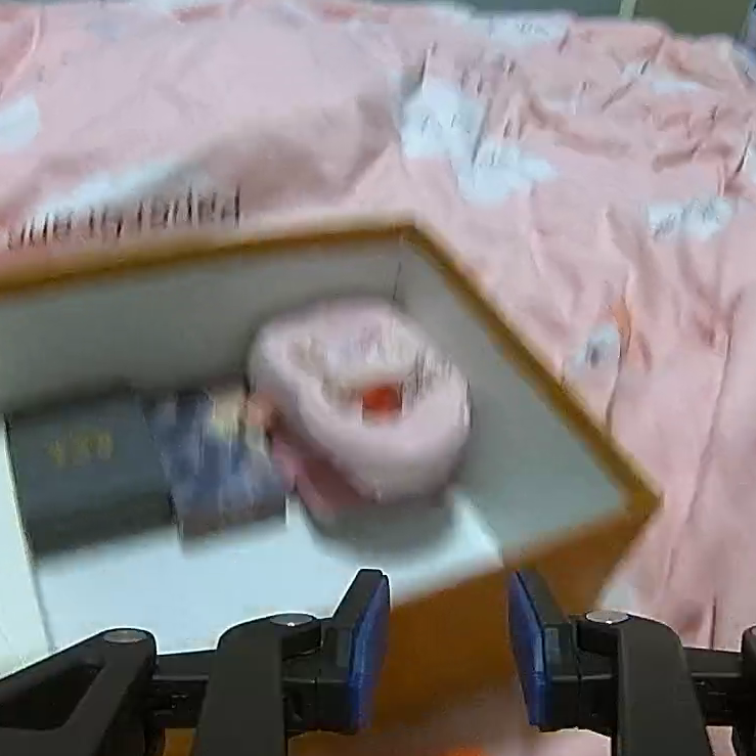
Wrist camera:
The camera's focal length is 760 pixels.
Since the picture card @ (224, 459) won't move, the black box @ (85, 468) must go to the right in the image to meet it.
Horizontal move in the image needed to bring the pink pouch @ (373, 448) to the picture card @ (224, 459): left.
